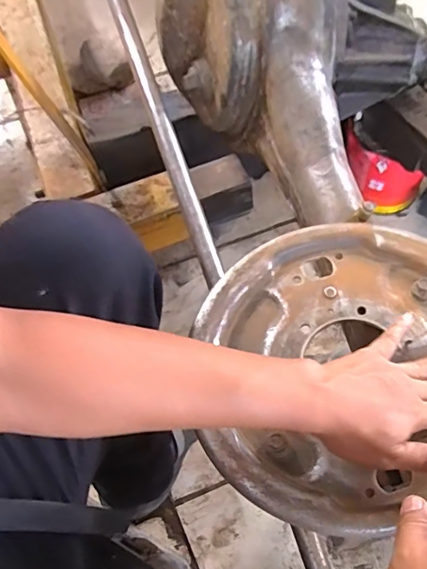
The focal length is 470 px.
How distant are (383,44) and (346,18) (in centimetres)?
10.5

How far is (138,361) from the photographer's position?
300 mm

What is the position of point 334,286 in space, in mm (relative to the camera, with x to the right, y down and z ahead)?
(121, 7, 466)

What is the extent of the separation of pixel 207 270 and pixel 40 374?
243 mm

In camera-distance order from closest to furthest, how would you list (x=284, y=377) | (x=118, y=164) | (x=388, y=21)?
(x=284, y=377) → (x=388, y=21) → (x=118, y=164)

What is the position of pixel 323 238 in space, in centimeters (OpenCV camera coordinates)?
(11.4, -3.9, 49.1)

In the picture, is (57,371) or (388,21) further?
(388,21)

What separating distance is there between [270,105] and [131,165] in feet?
1.027

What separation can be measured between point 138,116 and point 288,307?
48.7 centimetres

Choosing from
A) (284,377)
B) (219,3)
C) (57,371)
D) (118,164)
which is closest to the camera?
(57,371)

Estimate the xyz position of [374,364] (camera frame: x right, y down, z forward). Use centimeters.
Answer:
(12.8, 6.4, 35.6)

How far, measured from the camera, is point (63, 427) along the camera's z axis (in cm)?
30.8

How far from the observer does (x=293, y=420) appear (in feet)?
1.038

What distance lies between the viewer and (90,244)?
0.415m

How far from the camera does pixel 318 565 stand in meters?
0.348

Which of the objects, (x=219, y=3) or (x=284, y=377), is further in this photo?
(x=219, y=3)

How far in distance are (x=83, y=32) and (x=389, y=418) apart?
3.361ft

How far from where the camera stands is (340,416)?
0.316 metres

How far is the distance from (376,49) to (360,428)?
21.60 inches

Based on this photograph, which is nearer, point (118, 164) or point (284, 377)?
point (284, 377)

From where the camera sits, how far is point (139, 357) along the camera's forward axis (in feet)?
0.989

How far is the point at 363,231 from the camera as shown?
0.482 meters

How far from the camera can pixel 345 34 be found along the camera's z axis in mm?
618
